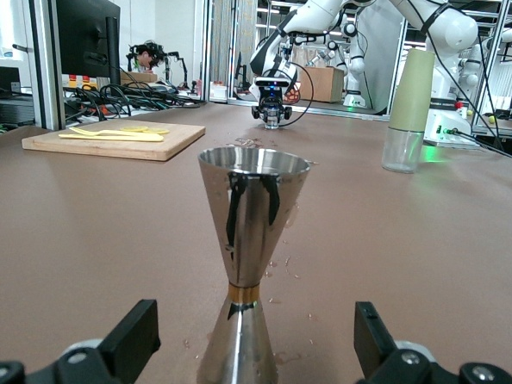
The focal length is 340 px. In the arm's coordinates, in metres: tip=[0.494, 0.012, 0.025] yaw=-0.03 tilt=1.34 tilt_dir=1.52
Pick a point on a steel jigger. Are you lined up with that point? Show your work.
Steel jigger: pixel (248, 254)
Spot straight below the gripper: (258, 307)
Gap right in the image ≈ -0.006 m
Gap up in the image ≈ -0.012 m (measured in the arm's xy plane; from this camera angle, the point appears above the landing spot)
Image right, in the arm's axes = (cos(yaw), sin(yaw)) = (cos(-0.03), sin(-0.03)) = (1.000, -0.030)
Image up, in the arm's axes = (-sin(yaw), cos(yaw)) = (0.030, 1.000)
Move = gap right × image right + gap up × image up = -0.006 × (1.000, -0.030) + (-0.012) × (0.030, 1.000) = (-0.006, -0.012) m
Target = tip + move = (0.494, 0.012) + (-0.006, -0.012) = (0.488, 0.000) m
Length of the move = √((-0.006)² + (-0.012)²) = 0.013 m
Lined up (within 0.02 m)? 0.013 < 0.02, so yes
